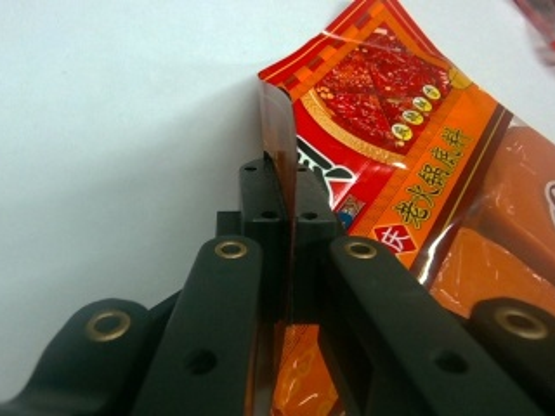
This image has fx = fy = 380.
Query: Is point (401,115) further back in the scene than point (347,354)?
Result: yes
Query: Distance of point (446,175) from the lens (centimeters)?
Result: 14.7 cm
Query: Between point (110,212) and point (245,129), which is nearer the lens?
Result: point (110,212)
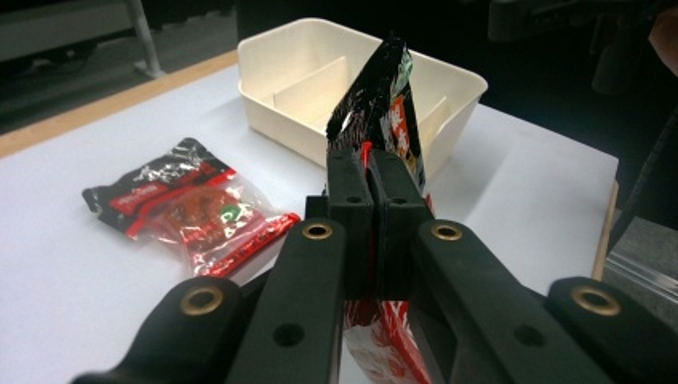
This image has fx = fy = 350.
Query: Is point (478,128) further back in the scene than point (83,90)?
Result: no
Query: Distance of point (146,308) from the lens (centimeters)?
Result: 24.7 cm
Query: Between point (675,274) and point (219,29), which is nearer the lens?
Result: point (675,274)
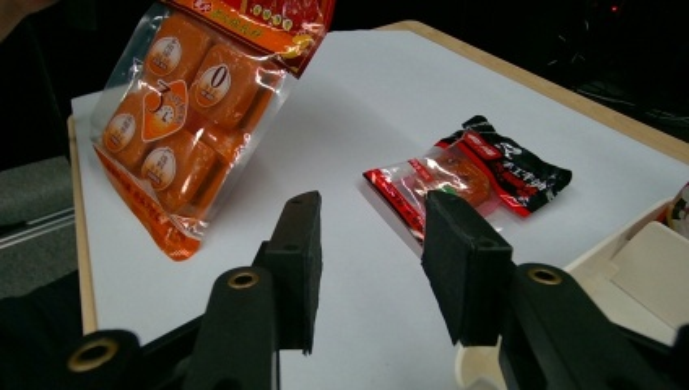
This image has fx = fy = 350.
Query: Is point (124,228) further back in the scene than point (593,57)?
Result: no
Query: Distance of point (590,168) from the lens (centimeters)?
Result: 33.8 cm
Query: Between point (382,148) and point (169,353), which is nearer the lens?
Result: point (169,353)
